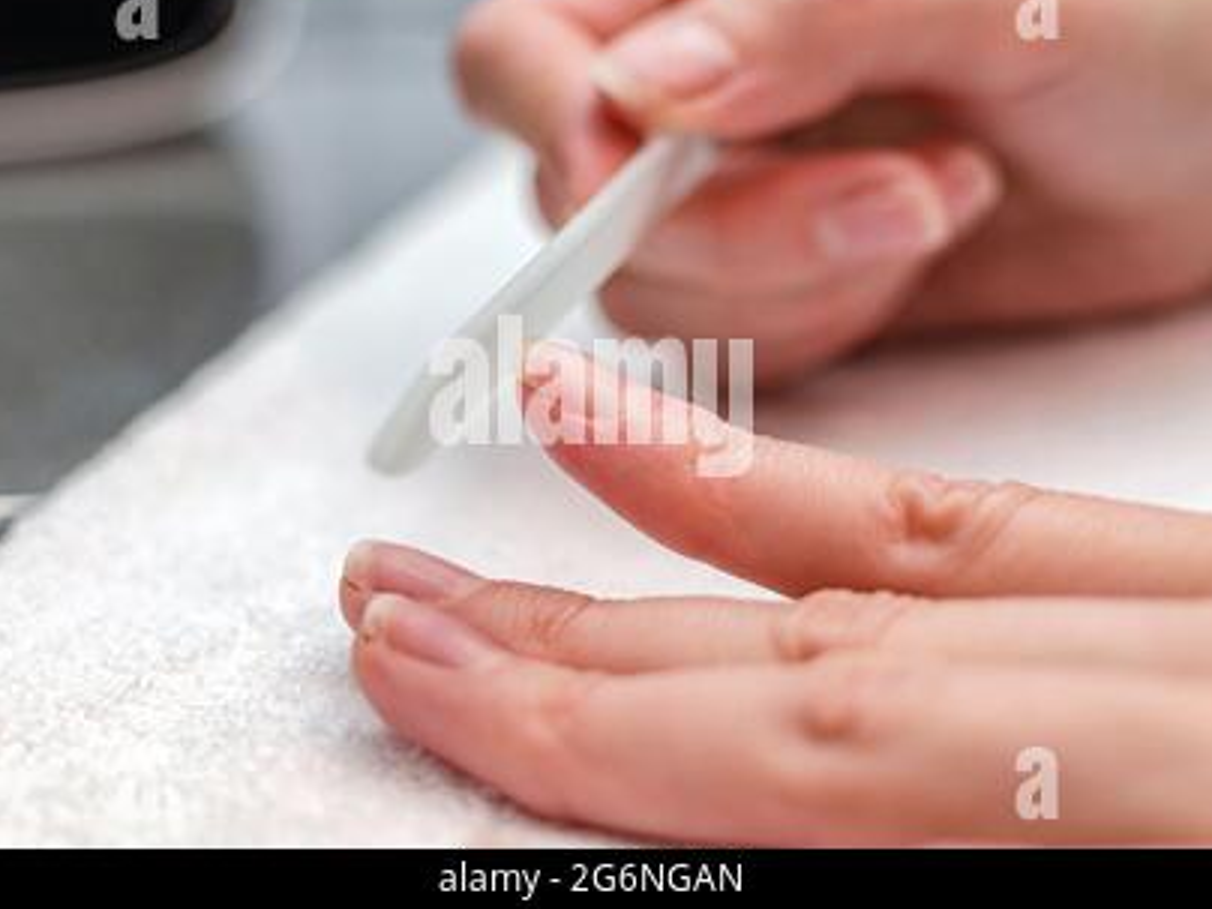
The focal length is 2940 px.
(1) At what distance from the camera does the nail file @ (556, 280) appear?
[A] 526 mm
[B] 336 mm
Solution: [B]
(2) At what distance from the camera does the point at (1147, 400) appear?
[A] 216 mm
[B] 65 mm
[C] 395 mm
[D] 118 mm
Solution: [C]
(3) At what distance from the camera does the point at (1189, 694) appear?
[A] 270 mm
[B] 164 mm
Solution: [A]
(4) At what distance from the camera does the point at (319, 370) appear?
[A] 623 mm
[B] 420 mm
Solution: [B]
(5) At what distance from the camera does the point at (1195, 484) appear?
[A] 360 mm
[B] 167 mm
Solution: [A]
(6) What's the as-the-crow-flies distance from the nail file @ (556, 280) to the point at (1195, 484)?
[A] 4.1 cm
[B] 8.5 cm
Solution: [B]
